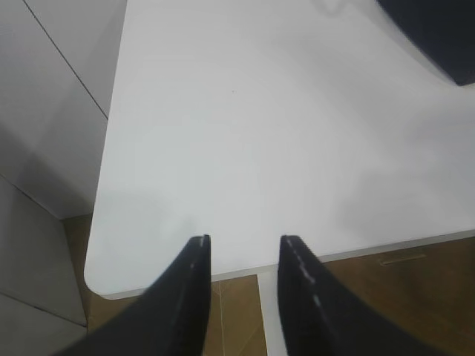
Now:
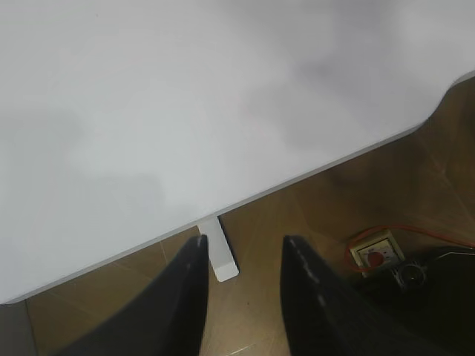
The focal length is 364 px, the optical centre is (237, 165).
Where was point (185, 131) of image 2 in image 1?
[280, 181]
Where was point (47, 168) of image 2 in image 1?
[161, 189]
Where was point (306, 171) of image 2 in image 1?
[388, 239]
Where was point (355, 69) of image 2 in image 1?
[450, 157]
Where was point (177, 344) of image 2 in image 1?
on the gripper
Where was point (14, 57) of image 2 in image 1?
[160, 105]
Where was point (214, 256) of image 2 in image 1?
[269, 343]
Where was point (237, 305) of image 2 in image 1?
out of view
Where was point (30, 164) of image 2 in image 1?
[150, 183]
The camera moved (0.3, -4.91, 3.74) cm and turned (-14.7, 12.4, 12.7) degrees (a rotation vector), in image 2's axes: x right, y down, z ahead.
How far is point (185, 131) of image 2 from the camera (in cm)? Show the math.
Match in image 1: (280, 181)
Lens distortion: small
With the camera's turn undone = (280, 181) rotated by (14.7, -12.4, -12.7) degrees = (193, 86)
Shift in y = 86 - 131 = -45 px
Pixels from centre = 86 - 165 = -79 px
Depth = (focal length * move down - pixels from centre * move ahead) / shift = (364 * (-4.91) - (-79) * 3.74) / (-45) = (-1787.24 - (-295.46)) / (-45) = -1491.78 / (-45) = 33.2 cm
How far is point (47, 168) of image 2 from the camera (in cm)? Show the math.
Match in image 1: (161, 189)
Lens distortion: small
With the camera's turn undone = (161, 189) rotated by (14.7, -12.4, -12.7) degrees = (70, 120)
Shift in y = 120 - 168 = -48 px
Pixels from centre = 120 - 165 = -45 px
Depth = (focal length * move down - pixels from centre * move ahead) / shift = (364 * (-4.91) - (-45) * 3.74) / (-48) = (-1787.24 - (-168.3)) / (-48) = -1618.94 / (-48) = 33.7 cm
